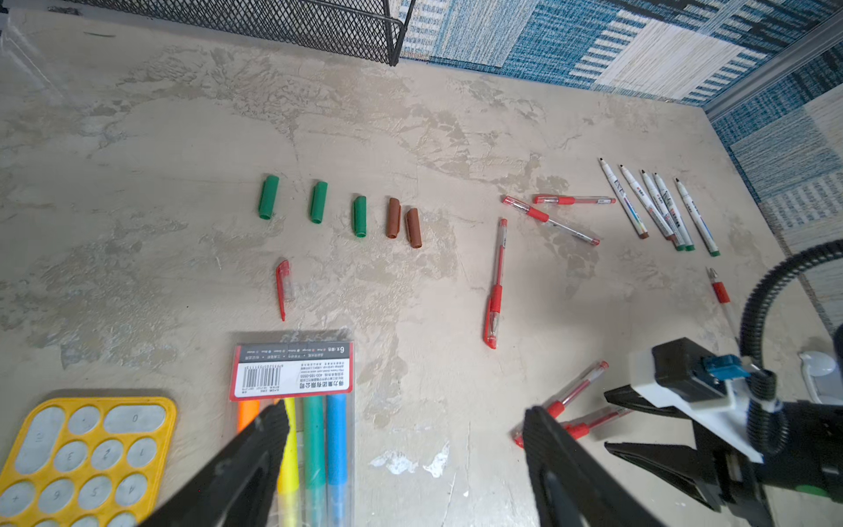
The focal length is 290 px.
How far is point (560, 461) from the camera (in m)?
0.074
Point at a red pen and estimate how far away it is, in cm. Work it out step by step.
Location: (493, 312)
Endpoints: (490, 346), (502, 218)
Span in the image = sqrt((502 - 490)**2 + (346 - 218)**2) = 129 px
Real span ~ 14.8 cm
Depth = focal length * real span / span in the image = 290 * 14.8 / 129 = 33.3 cm
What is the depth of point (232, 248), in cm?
27.0
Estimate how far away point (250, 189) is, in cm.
29.4
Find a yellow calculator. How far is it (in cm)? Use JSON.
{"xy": [83, 469], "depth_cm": 18.8}
